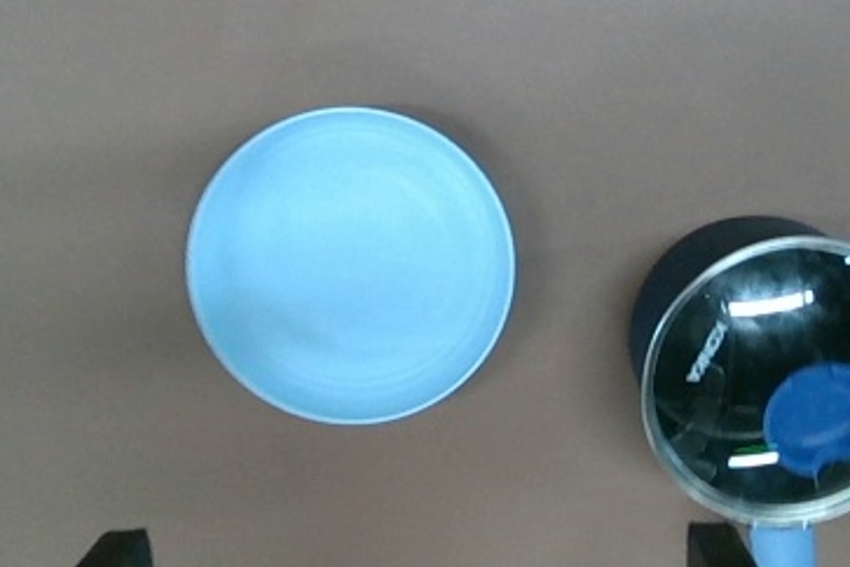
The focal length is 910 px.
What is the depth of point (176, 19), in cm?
54.6
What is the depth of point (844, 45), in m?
0.55
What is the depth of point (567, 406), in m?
0.60
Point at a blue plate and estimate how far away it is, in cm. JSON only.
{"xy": [352, 256], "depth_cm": 57.3}
